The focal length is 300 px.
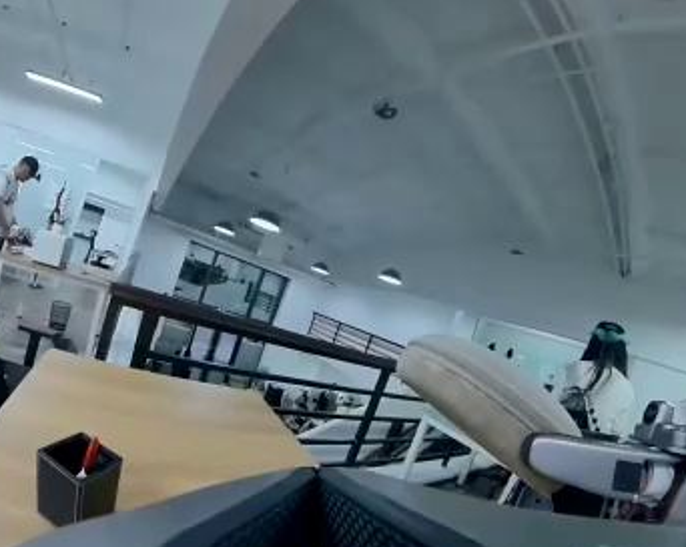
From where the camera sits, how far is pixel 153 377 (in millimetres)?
912

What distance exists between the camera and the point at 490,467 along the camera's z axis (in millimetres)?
2882

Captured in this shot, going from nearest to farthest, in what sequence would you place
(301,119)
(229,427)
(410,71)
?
(229,427)
(410,71)
(301,119)

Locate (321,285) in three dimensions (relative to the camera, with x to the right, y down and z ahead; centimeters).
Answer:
(-42.7, 24.0, 612.7)

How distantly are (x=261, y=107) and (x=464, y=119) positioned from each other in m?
2.496

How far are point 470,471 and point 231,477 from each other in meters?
3.148

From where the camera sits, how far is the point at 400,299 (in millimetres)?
6087

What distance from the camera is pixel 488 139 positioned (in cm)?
313.3

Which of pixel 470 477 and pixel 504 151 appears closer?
pixel 470 477

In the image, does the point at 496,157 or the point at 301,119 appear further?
the point at 301,119

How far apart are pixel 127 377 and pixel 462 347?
1.038 meters

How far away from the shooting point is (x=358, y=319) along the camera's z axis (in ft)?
19.507

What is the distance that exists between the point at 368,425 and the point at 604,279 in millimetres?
5169

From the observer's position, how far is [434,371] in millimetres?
209

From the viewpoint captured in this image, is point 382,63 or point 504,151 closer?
point 382,63

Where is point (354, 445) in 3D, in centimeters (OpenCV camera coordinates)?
(8.3, 112.3, 177.5)

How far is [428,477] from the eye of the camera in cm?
222.4

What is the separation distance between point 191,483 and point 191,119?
91.95 inches

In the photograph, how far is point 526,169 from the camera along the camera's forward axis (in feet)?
10.917

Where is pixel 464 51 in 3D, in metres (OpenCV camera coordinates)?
(1.009, -1.871, 2.206)

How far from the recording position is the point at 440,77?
2.580 metres

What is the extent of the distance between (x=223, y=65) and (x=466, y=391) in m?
1.789

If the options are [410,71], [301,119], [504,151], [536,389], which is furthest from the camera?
[301,119]
